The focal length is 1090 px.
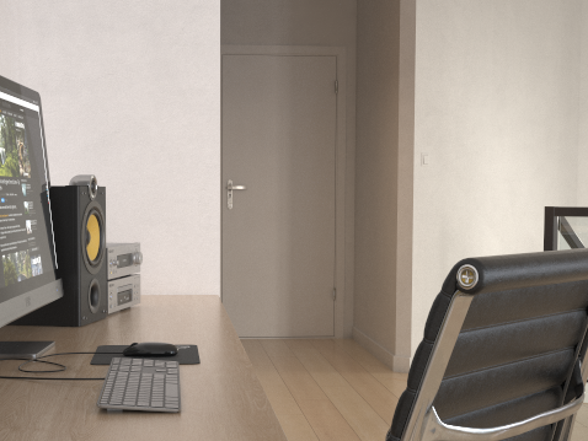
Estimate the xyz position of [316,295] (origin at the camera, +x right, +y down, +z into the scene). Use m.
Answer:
(0.17, 0.55, 8.01)

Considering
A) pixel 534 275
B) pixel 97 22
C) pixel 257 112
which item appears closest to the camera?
pixel 534 275

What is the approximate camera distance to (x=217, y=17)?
3.33m

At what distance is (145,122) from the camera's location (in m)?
3.31

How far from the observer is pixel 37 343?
2.17 metres

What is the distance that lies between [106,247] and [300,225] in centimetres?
529

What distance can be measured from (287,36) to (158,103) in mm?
4749

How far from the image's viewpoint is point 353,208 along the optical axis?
803cm

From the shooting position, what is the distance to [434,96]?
6.61 m

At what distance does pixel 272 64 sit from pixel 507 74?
1.69 m

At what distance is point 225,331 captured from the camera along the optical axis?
245cm

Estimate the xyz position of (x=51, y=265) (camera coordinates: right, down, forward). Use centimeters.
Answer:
(-53, 10, 237)

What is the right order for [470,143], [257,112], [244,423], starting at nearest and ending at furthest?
[244,423], [470,143], [257,112]

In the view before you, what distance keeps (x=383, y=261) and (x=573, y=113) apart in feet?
7.12

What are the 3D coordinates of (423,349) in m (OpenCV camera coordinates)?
(0.14, 0.14, 1.17)

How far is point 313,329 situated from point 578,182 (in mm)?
2264

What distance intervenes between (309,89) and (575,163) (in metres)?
2.05

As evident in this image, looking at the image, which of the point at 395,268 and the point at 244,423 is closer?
the point at 244,423

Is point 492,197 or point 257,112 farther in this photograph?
point 257,112

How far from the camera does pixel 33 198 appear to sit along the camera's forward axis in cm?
227

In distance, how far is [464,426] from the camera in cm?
122

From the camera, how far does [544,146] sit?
7767 mm

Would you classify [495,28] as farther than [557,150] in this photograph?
No
